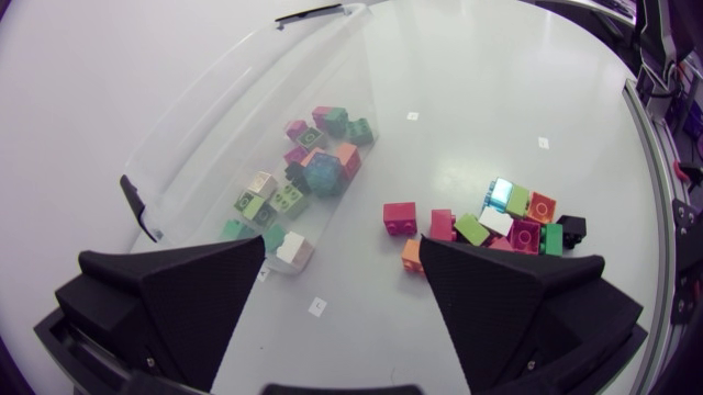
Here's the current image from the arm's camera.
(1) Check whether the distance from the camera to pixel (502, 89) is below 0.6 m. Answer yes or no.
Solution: yes
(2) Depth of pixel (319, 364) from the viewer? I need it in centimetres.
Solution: 19.5 cm, roughly.
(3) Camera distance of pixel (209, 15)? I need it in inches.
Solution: 17.8 in, roughly.
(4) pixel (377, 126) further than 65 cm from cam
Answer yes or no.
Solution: no
